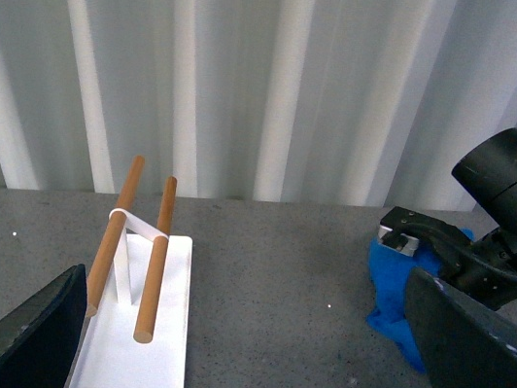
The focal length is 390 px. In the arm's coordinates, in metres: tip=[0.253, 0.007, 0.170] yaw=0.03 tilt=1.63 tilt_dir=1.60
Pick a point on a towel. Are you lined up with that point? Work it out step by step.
Towel: pixel (392, 266)
Spot straight below the gripper: below the picture
Offset right in the picture ≈ 0.211 m
Offset up in the picture ≈ 0.280 m
Picture right, in the arm's axes = (cos(yaw), sin(yaw)) = (cos(0.03), sin(0.03)) = (1.000, 0.030)
Picture up, in the arm's axes = (-sin(yaw), cos(yaw)) = (-0.030, 1.000)
Move = offset right · picture right + offset up · picture up = 0.211 · (1.000, 0.030) + 0.280 · (-0.030, 1.000) = (0.203, 0.286) m
Goal = tip + move = (0.253, 0.007) + (0.203, 0.286) = (0.456, 0.293) m
Length of the move = √(0.203² + 0.286²) = 0.351 m
Lined up (within 0.02 m)? 0.351 ≥ 0.02, so no
